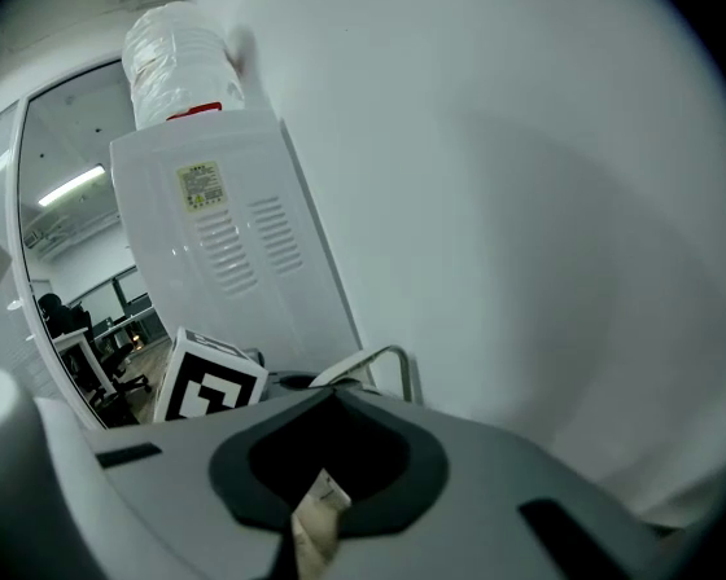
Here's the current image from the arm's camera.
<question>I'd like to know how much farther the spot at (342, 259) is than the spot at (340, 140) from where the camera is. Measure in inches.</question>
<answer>3.9</answer>
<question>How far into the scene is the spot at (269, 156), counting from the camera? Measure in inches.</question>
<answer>9.3</answer>
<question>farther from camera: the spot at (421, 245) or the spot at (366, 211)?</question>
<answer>spot at (366, 211)</answer>
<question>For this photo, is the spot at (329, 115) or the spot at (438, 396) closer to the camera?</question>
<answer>spot at (329, 115)</answer>
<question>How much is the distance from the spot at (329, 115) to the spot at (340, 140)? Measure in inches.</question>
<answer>1.4</answer>
